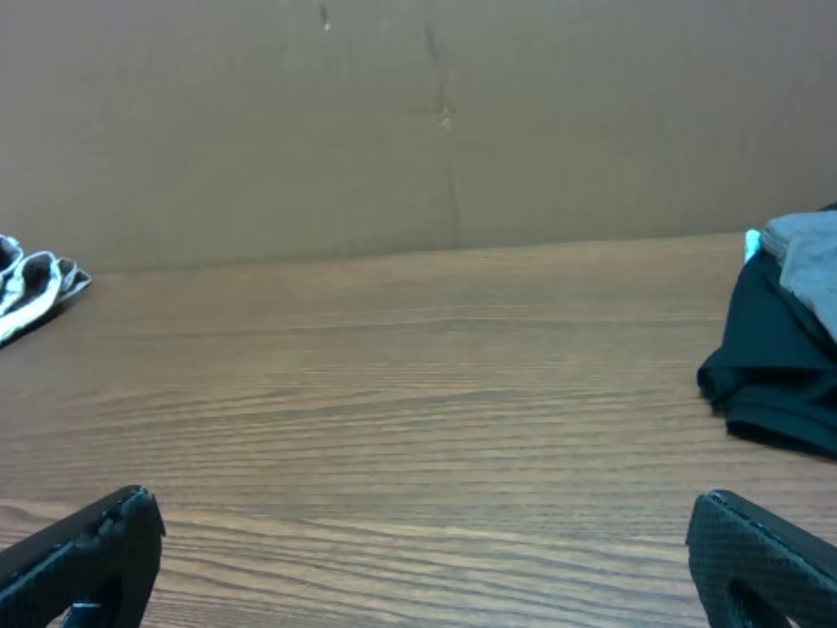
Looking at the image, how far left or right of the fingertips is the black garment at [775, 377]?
For the black garment at [775, 377]: 209 millimetres to the right.
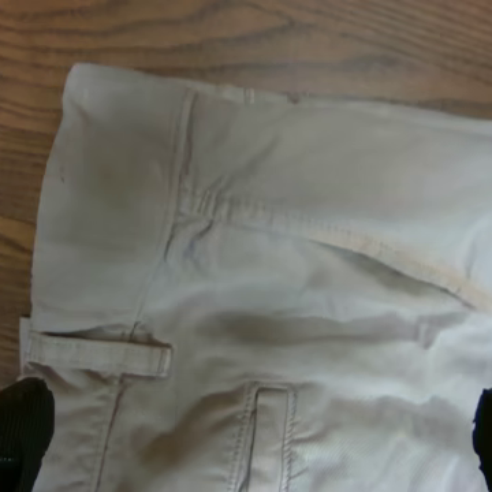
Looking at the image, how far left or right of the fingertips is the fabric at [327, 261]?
For the fabric at [327, 261]: 29 millimetres to the right.
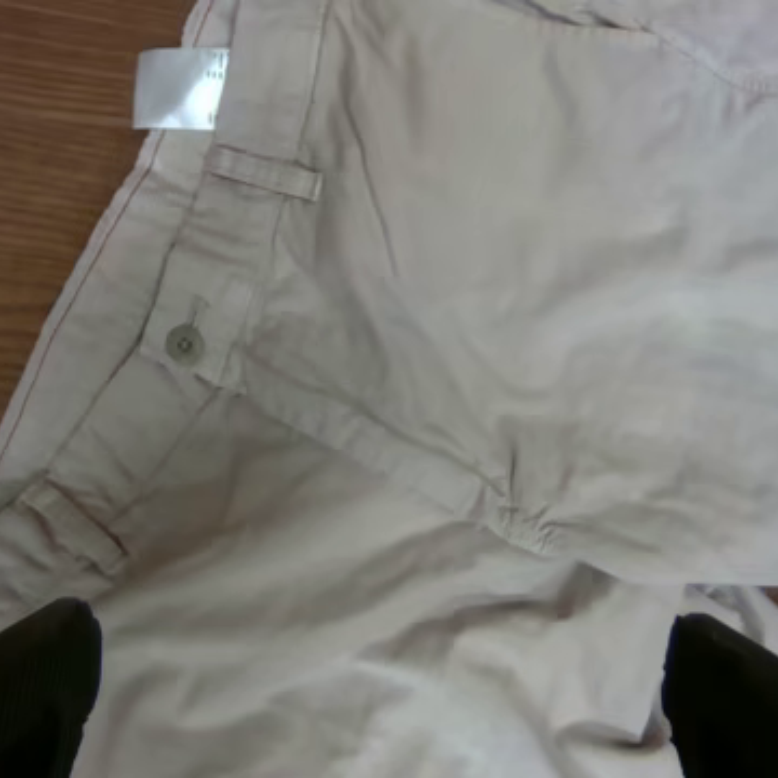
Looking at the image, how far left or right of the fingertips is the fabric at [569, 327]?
For the fabric at [569, 327]: 92 millimetres to the right.
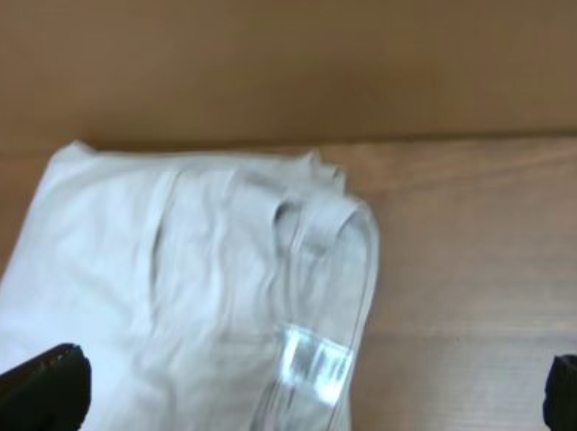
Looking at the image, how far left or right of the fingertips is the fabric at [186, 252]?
For the fabric at [186, 252]: 97 millimetres to the left.
